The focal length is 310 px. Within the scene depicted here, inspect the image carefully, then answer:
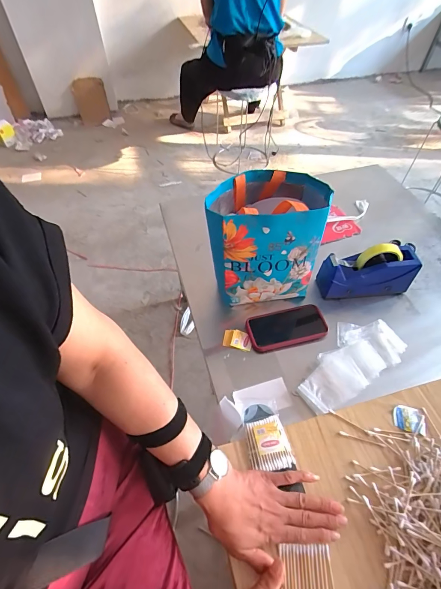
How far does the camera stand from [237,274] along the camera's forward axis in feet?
2.196

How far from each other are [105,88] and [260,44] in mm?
1352

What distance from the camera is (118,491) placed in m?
0.389

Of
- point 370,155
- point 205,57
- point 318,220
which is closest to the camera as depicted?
point 318,220

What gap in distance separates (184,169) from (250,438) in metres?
1.874

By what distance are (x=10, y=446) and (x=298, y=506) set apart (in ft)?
1.265

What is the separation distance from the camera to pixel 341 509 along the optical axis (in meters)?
0.432

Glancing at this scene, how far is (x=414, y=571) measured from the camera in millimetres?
398

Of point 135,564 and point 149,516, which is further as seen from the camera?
point 149,516

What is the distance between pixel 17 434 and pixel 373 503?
471 millimetres

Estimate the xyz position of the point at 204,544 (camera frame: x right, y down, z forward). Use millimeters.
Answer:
(-44, 680, 857)

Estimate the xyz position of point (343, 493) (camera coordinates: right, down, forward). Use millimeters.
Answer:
(179, 290, 458)

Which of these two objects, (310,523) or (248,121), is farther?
(248,121)

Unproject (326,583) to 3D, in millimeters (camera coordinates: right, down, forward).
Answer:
(133, 363, 396)

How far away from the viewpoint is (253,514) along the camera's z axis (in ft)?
1.328

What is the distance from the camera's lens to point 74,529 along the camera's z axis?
12.11 inches

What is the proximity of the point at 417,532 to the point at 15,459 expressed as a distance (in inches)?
19.23

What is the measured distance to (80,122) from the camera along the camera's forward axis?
93.76 inches

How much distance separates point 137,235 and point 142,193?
0.301 meters

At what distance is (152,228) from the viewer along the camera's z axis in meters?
1.634

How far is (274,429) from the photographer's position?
503 millimetres

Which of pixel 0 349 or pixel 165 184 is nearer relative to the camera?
pixel 0 349

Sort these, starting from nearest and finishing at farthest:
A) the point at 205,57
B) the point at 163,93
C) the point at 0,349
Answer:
1. the point at 0,349
2. the point at 205,57
3. the point at 163,93
